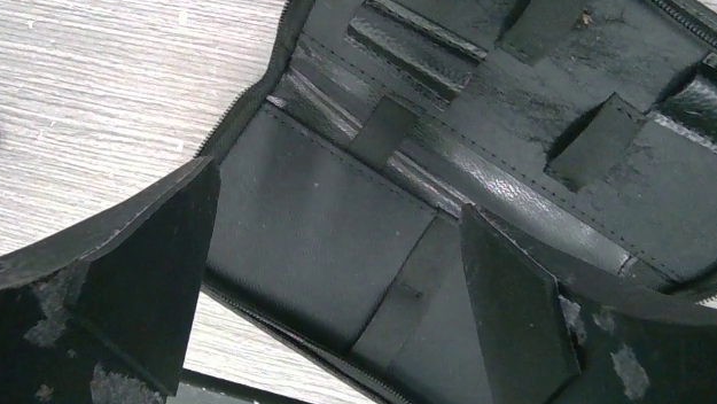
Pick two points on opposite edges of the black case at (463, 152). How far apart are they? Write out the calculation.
Physical span ≈ 21.3 cm
Opposite edges: (277, 35), (695, 300)
Apparent span = √((695 - 277)² + (300 - 35)²) = 495 px
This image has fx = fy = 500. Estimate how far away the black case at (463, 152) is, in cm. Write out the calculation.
Depth = focal length · physical span / apparent span = 500 · 21.3 / 495 = 21.5 cm
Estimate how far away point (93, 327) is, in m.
0.08
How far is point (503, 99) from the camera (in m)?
0.21
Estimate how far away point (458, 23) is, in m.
0.20
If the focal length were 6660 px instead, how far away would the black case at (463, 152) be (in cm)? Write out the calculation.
Depth = focal length · physical span / apparent span = 6660 · 21.3 / 495 = 286.6 cm
